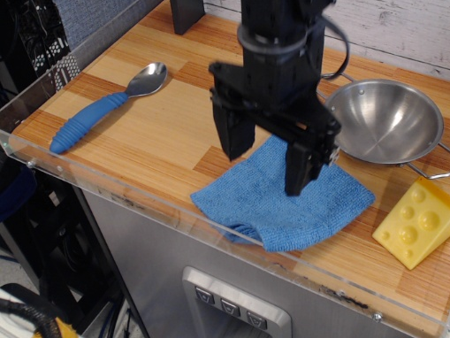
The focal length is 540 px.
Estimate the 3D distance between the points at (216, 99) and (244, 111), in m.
0.020
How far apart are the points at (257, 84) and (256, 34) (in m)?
0.034
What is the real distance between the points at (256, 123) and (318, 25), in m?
0.078
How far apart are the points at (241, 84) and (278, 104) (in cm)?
3.4
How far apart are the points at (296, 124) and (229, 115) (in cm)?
4.8
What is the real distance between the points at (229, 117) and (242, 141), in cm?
3.2
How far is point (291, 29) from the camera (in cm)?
29.7
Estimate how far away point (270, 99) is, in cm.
32.1
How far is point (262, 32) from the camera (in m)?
0.297
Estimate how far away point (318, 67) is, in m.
0.341
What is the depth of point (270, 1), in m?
0.282
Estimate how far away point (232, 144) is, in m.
0.375
